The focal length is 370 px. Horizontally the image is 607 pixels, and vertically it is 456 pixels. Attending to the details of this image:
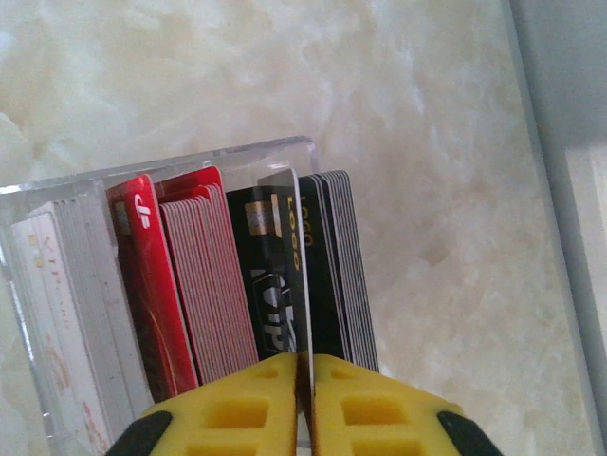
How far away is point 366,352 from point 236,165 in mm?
102

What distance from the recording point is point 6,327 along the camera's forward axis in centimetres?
15.2

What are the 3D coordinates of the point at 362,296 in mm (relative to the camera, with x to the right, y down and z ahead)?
(19, 20, 117)

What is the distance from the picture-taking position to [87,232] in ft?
0.36

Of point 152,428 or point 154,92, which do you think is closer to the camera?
point 152,428

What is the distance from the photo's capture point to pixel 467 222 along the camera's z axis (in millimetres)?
215

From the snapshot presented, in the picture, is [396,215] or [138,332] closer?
[138,332]

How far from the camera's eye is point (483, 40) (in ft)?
0.69

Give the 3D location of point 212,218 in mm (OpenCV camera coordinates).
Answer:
(-26, -4, 108)

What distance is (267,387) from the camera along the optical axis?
7.3cm

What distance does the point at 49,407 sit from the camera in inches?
6.19

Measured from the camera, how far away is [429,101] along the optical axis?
7.99 inches

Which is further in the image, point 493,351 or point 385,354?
point 493,351

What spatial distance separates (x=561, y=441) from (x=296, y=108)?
27.4 cm

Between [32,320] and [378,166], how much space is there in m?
0.17

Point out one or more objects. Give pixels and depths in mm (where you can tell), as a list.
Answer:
- black credit card (280,275): 116 mm
- clear box (191,162)

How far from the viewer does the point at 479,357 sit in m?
0.22

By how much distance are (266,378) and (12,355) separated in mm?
137
